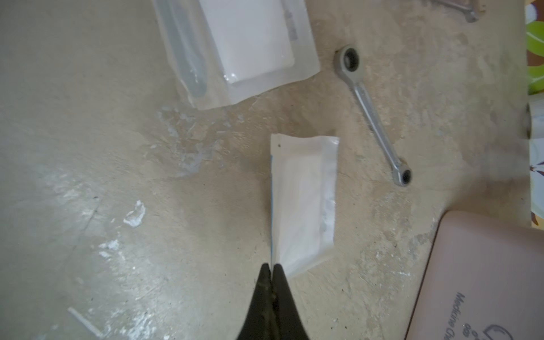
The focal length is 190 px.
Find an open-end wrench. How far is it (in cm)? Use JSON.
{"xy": [348, 68], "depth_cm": 15.0}
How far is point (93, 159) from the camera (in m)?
0.10
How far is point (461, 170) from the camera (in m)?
0.24
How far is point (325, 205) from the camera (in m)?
0.16
